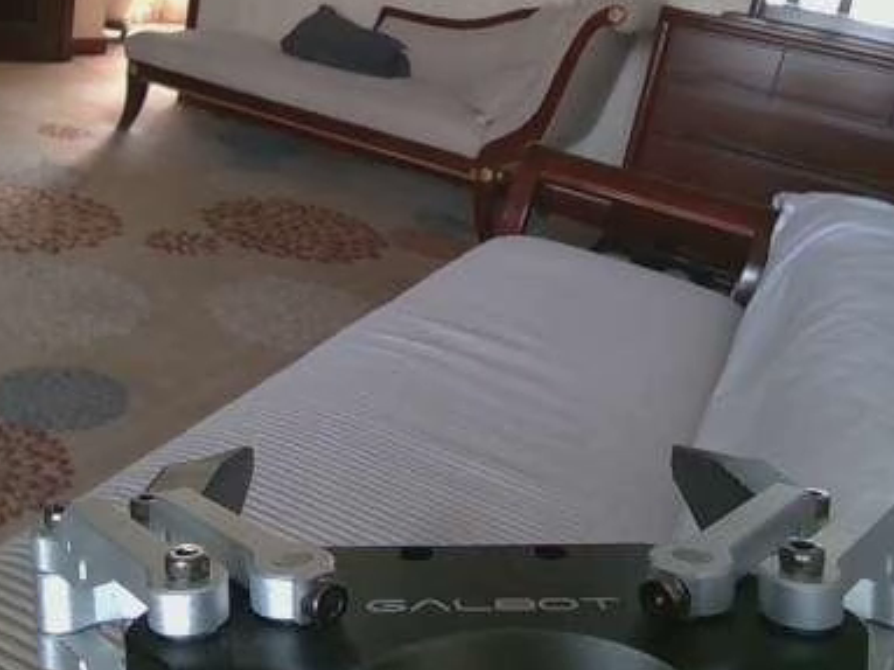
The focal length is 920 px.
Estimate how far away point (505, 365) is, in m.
1.05
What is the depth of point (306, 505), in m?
0.73
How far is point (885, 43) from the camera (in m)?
2.93
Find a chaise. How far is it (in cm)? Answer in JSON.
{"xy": [496, 85], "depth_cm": 301.5}
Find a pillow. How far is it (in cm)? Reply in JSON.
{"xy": [325, 38], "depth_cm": 341.1}
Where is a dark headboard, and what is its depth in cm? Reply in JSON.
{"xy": [755, 108], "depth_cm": 280.9}
